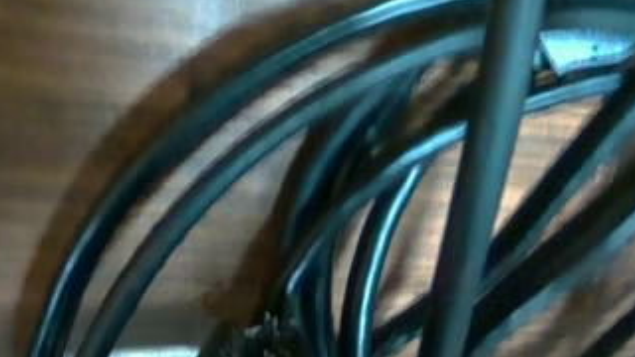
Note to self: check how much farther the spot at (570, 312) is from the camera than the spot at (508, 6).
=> 4.8 cm
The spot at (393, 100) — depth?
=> 9.6 cm
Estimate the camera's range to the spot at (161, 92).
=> 8.7 cm
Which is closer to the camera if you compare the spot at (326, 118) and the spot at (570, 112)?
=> The spot at (326, 118)
